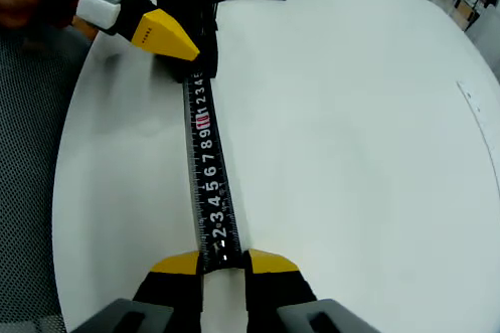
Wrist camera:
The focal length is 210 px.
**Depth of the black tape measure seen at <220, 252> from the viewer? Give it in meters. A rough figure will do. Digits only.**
0.11

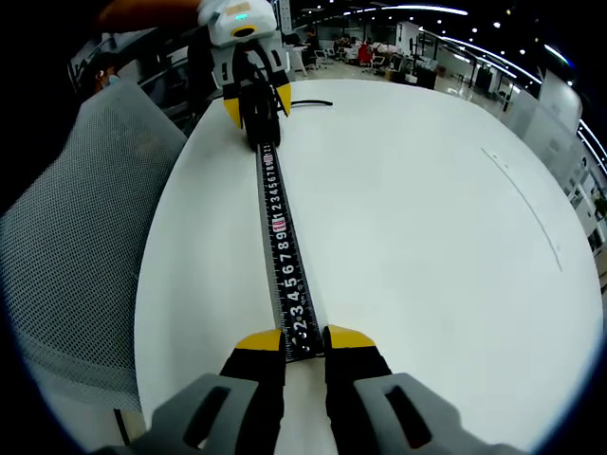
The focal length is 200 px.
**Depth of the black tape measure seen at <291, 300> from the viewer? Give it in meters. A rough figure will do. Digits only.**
0.13

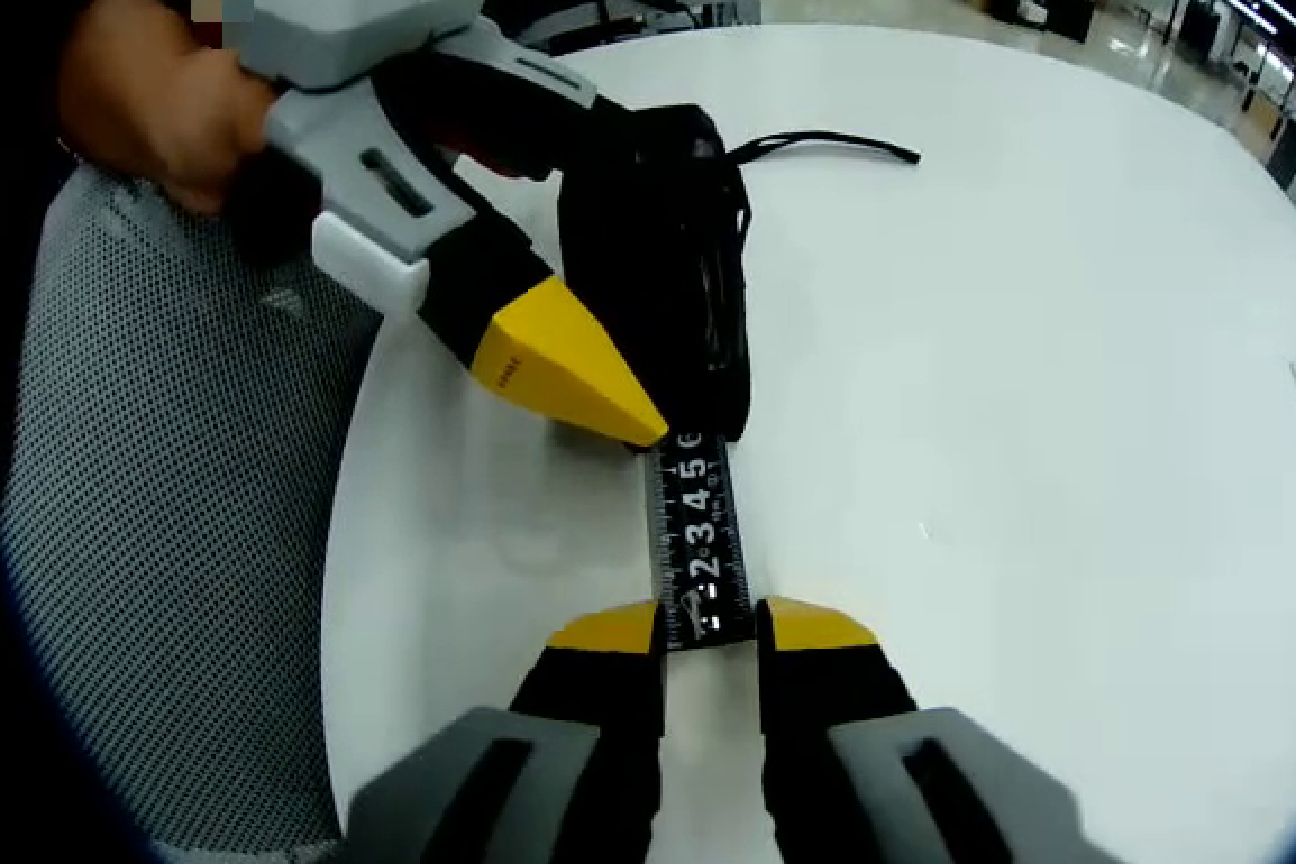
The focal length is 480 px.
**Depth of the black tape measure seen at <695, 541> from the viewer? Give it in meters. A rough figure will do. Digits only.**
0.12

